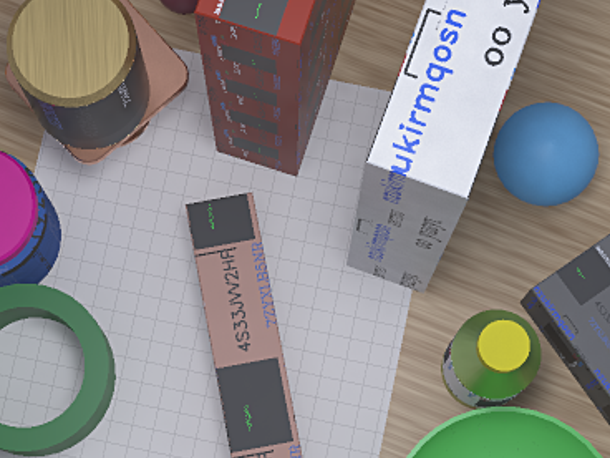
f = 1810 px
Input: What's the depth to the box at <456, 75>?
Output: Close to 35.6 inches.
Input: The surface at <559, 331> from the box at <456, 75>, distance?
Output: Approximately 10.9 inches.
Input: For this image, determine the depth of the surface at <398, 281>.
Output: 46.1 inches from the camera.
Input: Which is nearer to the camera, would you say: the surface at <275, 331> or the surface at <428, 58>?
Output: The surface at <428, 58> is nearer the lens.
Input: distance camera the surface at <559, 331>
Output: 44.4 inches or so.
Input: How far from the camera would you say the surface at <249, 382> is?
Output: It's 44.6 inches away.
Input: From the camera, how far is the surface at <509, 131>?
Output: 45.3 inches, roughly.
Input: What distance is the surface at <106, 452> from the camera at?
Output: 45.7 inches or so.
